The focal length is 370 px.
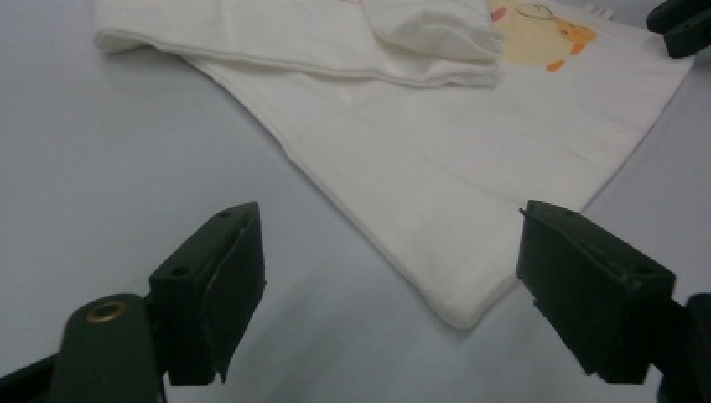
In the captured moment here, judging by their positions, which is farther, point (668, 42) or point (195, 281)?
point (668, 42)

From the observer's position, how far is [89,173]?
0.147 m

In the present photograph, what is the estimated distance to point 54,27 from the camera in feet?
0.669

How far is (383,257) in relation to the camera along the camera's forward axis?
13.6 cm

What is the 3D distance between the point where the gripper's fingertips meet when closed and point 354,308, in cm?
3.2

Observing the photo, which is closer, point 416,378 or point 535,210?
point 535,210

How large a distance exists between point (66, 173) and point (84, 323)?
11.7cm

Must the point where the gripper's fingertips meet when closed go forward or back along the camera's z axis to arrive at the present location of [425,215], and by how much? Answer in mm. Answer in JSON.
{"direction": "forward", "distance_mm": 33}

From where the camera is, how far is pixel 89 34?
20.4 centimetres

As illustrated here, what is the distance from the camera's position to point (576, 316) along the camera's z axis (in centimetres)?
7.5

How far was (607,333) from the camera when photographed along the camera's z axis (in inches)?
2.64

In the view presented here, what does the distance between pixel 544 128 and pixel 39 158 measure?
0.235 metres

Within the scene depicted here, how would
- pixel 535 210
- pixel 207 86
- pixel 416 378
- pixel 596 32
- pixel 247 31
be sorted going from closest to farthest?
pixel 535 210 → pixel 416 378 → pixel 207 86 → pixel 247 31 → pixel 596 32

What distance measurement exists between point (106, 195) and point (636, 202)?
228 millimetres

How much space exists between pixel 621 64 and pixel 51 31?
0.349 metres

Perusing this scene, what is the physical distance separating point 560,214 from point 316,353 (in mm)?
81

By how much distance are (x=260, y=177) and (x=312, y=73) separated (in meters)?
0.073

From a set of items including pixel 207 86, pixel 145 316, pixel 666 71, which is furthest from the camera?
pixel 666 71

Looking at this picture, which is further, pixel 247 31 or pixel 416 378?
pixel 247 31

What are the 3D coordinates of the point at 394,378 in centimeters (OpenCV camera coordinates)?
(1.2, 5.5, 11.2)

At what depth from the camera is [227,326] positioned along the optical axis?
74 mm

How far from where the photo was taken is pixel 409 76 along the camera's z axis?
0.656ft

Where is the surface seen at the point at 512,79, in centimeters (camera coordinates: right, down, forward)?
(9.4, -7.3, 21.8)

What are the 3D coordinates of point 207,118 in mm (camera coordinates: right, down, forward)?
(-71, -40, 173)

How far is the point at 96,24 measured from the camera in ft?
0.617

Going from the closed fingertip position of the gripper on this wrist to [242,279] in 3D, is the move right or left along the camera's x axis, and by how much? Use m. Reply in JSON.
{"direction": "left", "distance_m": 0.035}

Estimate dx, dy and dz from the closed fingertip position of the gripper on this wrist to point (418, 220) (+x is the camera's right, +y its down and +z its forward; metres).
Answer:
(0.015, 0.000, 0.031)
